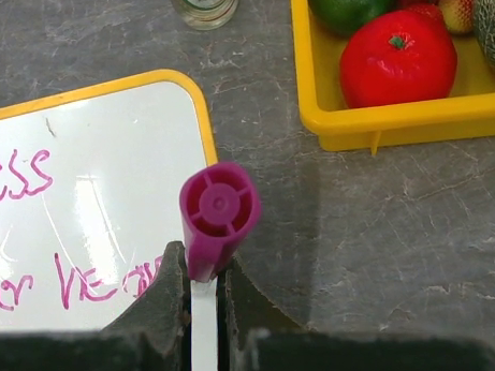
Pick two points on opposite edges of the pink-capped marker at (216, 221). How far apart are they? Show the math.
Physical size: about 1.3 cm
Endpoints: (184, 225), (259, 216)
Apparent size = sqrt((259 - 184)^2 + (225 - 216)^2) = 76 px
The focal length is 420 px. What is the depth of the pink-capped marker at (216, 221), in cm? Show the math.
Distance from the camera = focal length * physical size / apparent size = 420 * 1.3 / 76 = 7.2 cm
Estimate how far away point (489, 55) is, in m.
0.279
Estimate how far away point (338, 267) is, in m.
0.291
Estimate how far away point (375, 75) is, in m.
0.272
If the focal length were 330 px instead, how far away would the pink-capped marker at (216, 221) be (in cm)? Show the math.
Distance from the camera = focal length * physical size / apparent size = 330 * 1.3 / 76 = 5.6 cm
